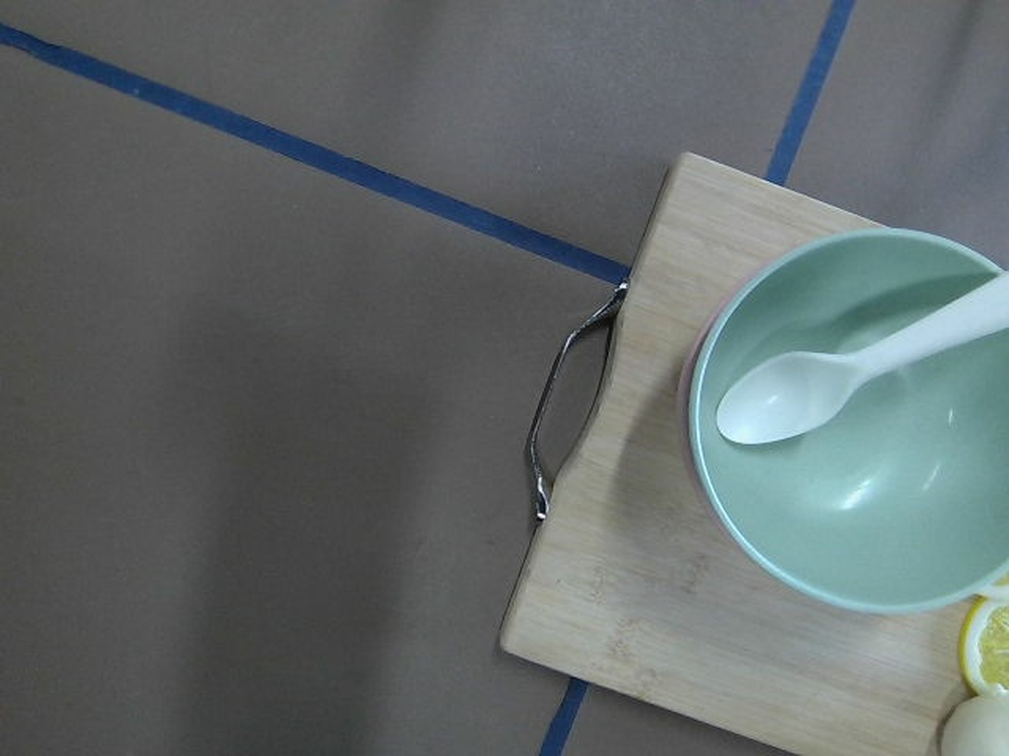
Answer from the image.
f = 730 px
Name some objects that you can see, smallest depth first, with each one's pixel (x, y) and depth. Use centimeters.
- white plastic spoon: [790, 394], 29.4 cm
- light green bowl: [897, 503], 29.6 cm
- wooden cutting board: [631, 583], 32.8 cm

